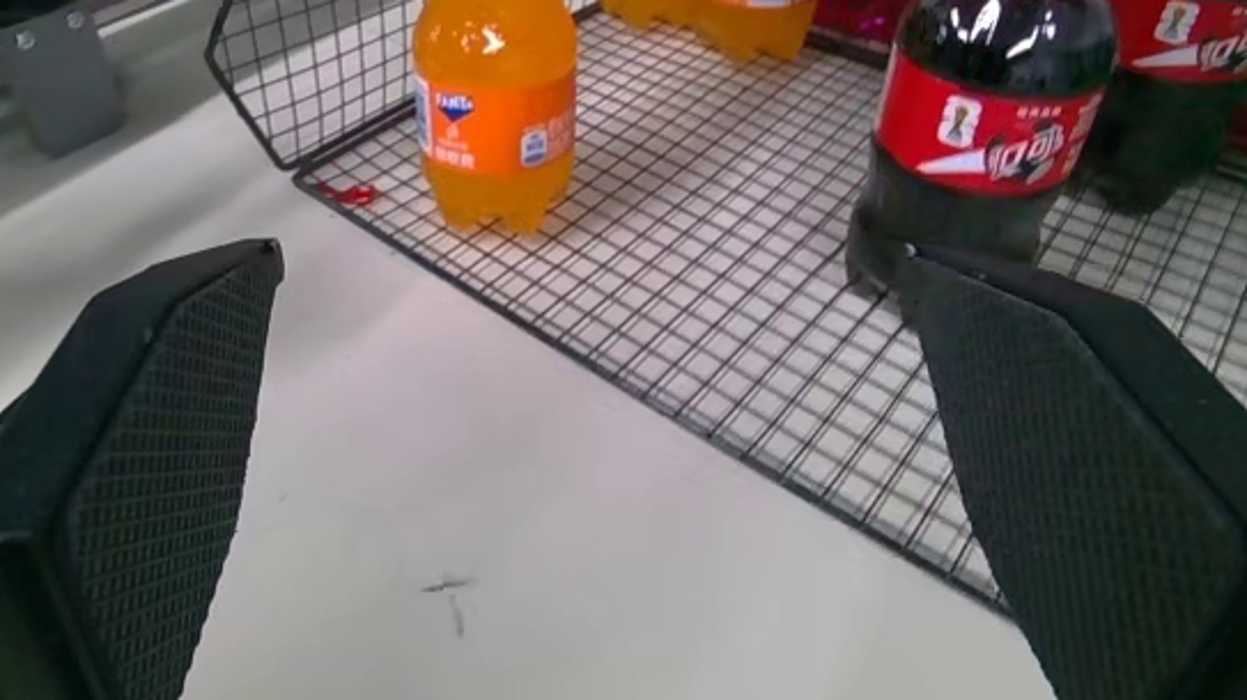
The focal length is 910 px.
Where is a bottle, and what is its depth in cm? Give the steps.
Pixel: (492, 19)
Opposite edges: (420, 10), (567, 8)
Apparent size = √((567 - 420)² + (10 - 8)²) = 147 px
Physical size ≈ 5.3 cm
Distance = focal length × physical size / apparent size = 910 × 5.3 / 147 = 32.8 cm
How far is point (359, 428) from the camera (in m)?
0.29
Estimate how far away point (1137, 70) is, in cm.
32.9
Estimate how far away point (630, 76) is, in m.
0.45
